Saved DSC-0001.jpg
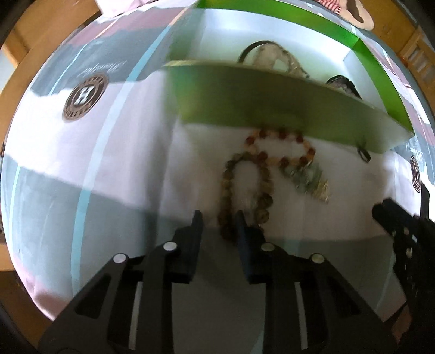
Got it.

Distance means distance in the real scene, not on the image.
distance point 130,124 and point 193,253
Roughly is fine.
5 inches

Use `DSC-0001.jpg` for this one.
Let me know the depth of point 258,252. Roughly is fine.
It's about 3 inches away.

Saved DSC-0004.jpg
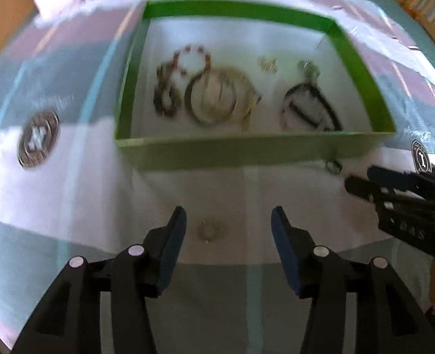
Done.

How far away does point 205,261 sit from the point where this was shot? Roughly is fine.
It's 7 inches away.

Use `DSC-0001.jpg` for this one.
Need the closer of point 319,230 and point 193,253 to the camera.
Point 193,253, I think.

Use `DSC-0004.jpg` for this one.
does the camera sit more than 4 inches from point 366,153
yes

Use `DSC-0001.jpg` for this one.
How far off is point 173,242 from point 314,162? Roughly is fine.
About 6 inches, straight-line.

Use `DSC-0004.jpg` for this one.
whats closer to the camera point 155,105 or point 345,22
Going with point 155,105.

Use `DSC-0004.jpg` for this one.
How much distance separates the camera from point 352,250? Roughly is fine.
The depth is 8 inches.

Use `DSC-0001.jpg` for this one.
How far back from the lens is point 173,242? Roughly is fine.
Roughly 3 inches.

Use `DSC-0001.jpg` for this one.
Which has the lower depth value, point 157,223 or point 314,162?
Point 157,223 is closer.

